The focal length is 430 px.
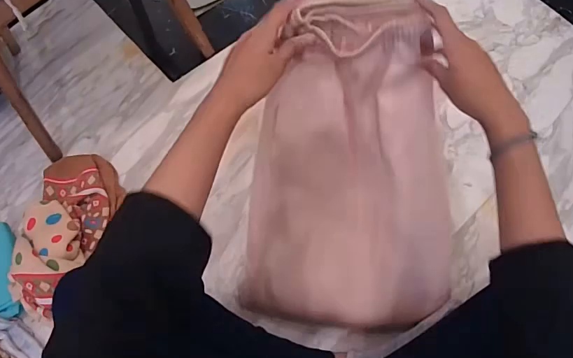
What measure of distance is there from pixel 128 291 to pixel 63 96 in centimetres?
73.2

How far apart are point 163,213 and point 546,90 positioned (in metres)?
0.84

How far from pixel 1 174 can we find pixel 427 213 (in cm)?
86.6

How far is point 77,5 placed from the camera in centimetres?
104.8

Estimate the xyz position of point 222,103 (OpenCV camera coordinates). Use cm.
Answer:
(-6.5, -7.6, 42.7)

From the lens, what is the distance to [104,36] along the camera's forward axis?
95.3 centimetres

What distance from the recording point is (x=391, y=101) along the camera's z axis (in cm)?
51.4

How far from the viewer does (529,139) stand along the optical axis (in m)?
0.37

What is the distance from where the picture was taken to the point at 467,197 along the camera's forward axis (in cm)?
72.0

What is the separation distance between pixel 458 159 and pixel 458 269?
0.678 ft

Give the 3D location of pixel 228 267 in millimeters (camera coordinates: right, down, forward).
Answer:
(-96, 147, 700)

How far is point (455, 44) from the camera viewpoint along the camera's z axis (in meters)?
0.41

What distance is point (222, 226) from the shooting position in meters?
0.73

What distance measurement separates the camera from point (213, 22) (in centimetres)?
99.1

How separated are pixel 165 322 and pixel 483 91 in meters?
0.37

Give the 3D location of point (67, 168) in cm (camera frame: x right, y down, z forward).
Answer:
(-43.5, -2.1, 78.0)

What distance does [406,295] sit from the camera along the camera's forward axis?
546 mm
